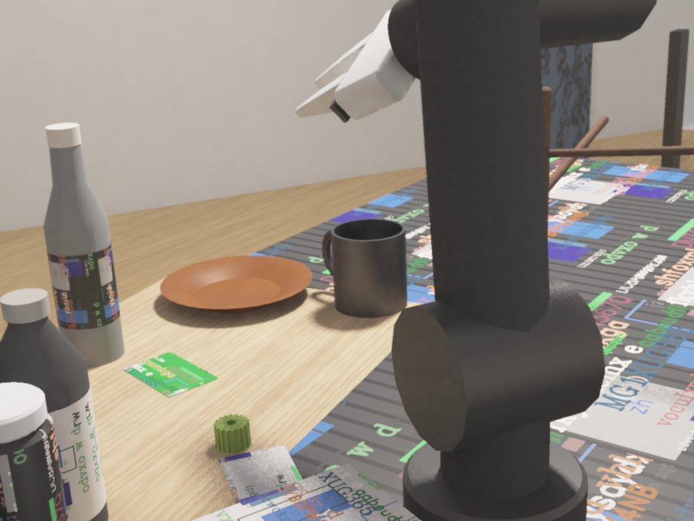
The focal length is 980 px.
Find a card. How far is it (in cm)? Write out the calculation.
Location: (259, 472)
Edges: (227, 481), (289, 458)
Size in pixels = √((289 - 227)² + (481 - 458)²) = 66 px
Actual size ≈ 5.4 cm
Depth = focal length × actual size / size in pixels = 980 × 5.4 / 66 = 80.2 cm
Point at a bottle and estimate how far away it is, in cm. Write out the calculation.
Location: (80, 254)
Edges: (62, 123), (94, 366)
Size in pixels = √((94 - 62)² + (366 - 123)²) = 245 px
Actual size ≈ 23.5 cm
Depth = focal length × actual size / size in pixels = 980 × 23.5 / 245 = 94.0 cm
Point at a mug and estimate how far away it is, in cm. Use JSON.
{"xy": [367, 267], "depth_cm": 101.6}
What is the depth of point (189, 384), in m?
0.90
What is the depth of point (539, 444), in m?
0.64
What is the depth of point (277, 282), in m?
1.14
